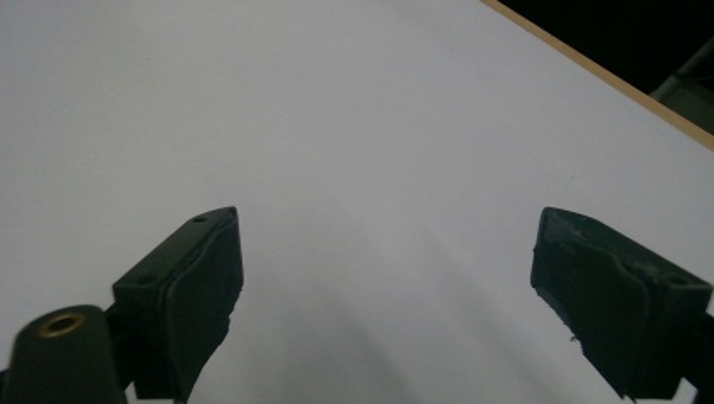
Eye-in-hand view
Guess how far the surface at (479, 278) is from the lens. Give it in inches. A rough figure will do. 6 inches
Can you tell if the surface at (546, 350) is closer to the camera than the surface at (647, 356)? no
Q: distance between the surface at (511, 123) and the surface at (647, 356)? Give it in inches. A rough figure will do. 8 inches
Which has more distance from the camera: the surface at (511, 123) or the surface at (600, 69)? the surface at (600, 69)
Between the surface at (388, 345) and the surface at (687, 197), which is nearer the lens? the surface at (388, 345)
